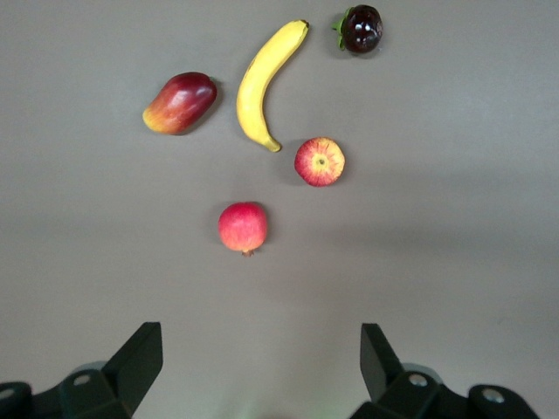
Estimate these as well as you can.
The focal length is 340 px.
Operator: If the crowned red fruit at <241, 224> should be pushed toward the dark purple fruit at <360, 28>, do the fingers go on its left or right side in the camera image?
Robot: left
Operator: Reading the scene left to right like a line of text, which comes first, the yellow banana at <276, 51> or the dark purple fruit at <360, 28>?
Robot: the yellow banana
Operator: Relative to the gripper in the camera image, which side does the apple at <319, 159> leave unoccupied, left or right?
Robot: left
